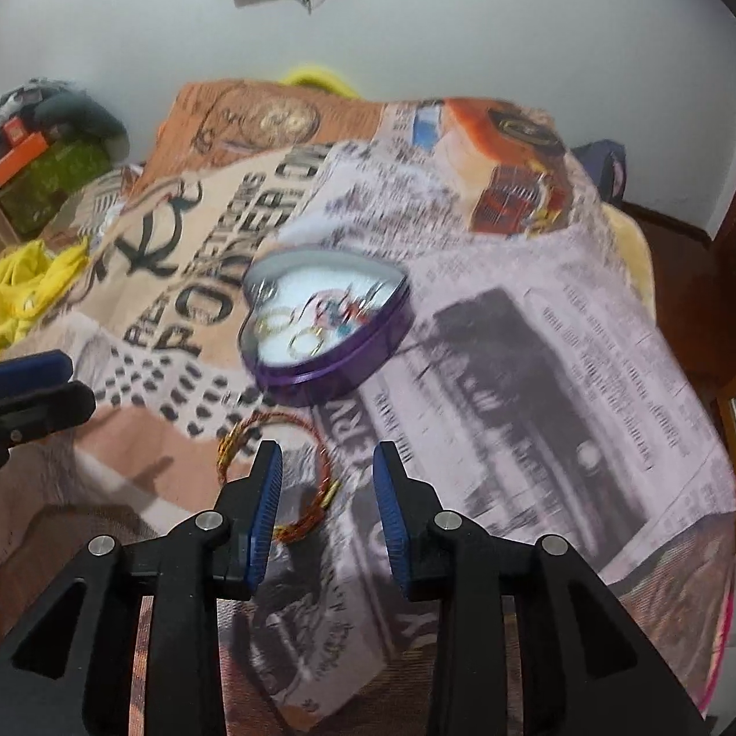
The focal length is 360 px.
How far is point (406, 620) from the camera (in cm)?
10.9
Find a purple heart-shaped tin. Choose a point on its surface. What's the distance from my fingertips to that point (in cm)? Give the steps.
Where the fingertips would meet: pixel (325, 463), depth ≈ 12.9 cm
Purple heart-shaped tin: pixel (334, 369), depth ≈ 17.1 cm
Forward = object depth - fingertip depth = 17.1 - 12.9 = 4.2 cm
Right of the fingertips ≈ 0.5 cm
Down from the fingertips ≈ -3.4 cm
Distance = sqrt(forward^2 + right^2 + down^2) = sqrt(4.2^2 + 0.5^2 + (-3.4)^2) = 5.4 cm
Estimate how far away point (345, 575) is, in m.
0.13
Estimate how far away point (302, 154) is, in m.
0.32
